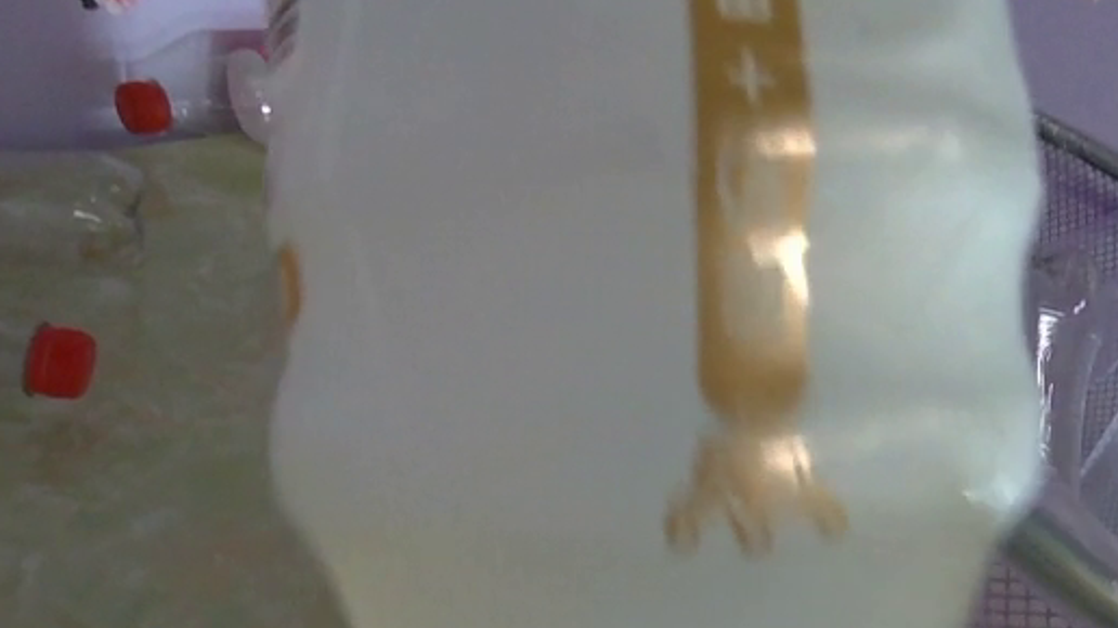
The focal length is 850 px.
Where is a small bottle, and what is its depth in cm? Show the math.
Location: (44, 360)
Edges: (26, 393), (33, 330)
Size in pixels = √((33 − 26)² + (393 − 330)²) = 63 px
True size ≈ 2.7 cm
Depth = focal length × true size / size in pixels = 850 × 2.7 / 63 = 36.4 cm
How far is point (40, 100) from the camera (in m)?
0.49
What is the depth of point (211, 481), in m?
0.39
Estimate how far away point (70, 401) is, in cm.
39.1
